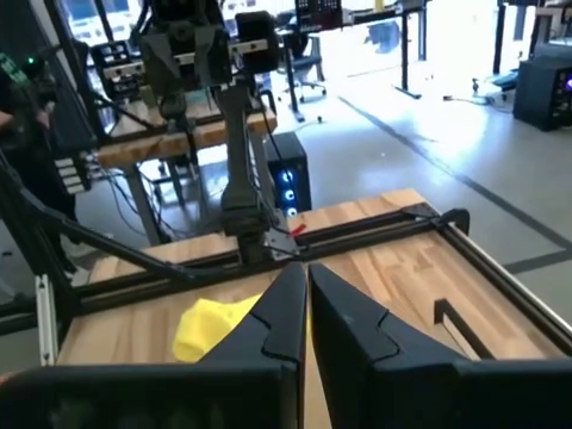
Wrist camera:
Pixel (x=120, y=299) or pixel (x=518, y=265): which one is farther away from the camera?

Pixel (x=518, y=265) is deeper.

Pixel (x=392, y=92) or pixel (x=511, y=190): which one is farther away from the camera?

Pixel (x=392, y=92) is deeper.

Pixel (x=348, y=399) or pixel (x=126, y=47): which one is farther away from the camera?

Pixel (x=126, y=47) is deeper.

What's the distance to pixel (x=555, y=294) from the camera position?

Looks like 5.8ft.

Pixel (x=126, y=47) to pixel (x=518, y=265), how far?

I'd say 7.0ft.

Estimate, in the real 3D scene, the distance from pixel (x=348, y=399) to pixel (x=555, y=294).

About 6.9ft.

